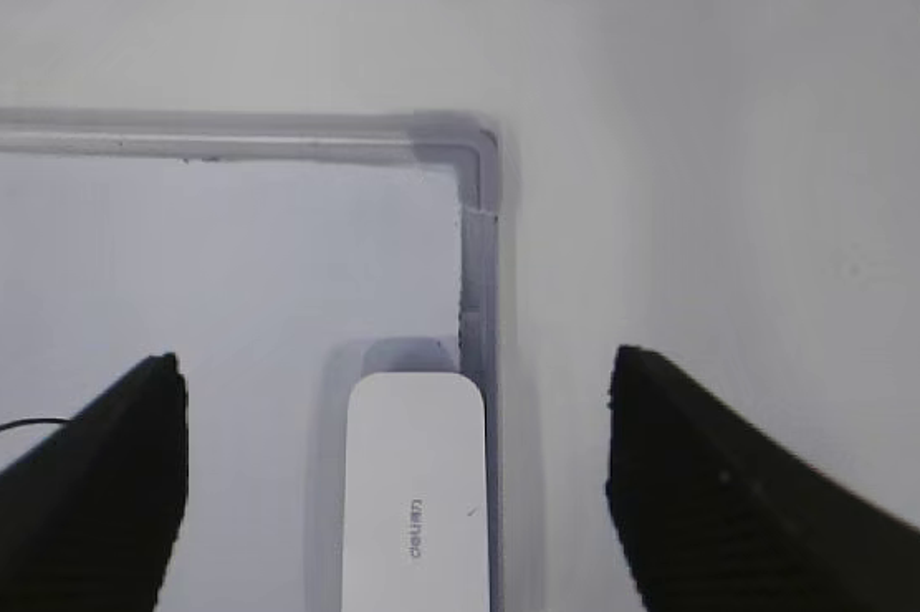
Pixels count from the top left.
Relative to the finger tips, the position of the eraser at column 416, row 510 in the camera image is lower.
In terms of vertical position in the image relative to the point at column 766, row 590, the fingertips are further up.
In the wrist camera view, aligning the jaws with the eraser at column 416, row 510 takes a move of 1.2 centimetres right and 20.3 centimetres down.
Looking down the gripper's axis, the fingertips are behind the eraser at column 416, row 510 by 19.5 centimetres.
